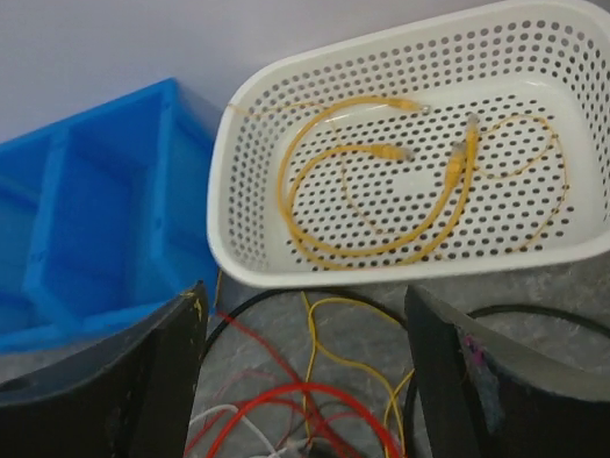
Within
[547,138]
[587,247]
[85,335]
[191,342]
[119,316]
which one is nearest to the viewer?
[191,342]

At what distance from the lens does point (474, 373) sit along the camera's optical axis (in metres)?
0.086

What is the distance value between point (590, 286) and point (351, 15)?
31.5 centimetres

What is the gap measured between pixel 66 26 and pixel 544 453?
1.607ft

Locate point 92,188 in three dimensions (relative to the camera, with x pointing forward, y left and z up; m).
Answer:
(0.531, 0.248, 0.047)

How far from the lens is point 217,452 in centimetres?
41.9

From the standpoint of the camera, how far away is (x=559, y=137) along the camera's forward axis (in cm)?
40.9

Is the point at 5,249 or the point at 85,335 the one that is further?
the point at 5,249

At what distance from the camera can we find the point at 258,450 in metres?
0.406

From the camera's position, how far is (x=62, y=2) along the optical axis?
399mm

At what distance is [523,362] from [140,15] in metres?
0.440

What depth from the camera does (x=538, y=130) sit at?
1.371ft

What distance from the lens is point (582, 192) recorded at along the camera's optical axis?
0.381m

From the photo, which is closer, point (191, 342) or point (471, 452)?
point (471, 452)

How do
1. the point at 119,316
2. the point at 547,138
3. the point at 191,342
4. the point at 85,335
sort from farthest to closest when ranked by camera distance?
the point at 85,335
the point at 119,316
the point at 547,138
the point at 191,342

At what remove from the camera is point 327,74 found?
1.542 ft

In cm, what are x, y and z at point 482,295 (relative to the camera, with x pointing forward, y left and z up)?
(38.5, -15.3, -5.7)

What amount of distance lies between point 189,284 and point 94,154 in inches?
9.22

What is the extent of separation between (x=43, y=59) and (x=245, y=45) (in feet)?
0.661

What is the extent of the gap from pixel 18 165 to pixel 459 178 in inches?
20.87

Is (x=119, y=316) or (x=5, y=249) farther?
(x=5, y=249)

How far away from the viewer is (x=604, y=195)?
36.2cm

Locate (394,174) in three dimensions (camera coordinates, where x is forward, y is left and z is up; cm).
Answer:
(45.8, -9.0, 5.4)
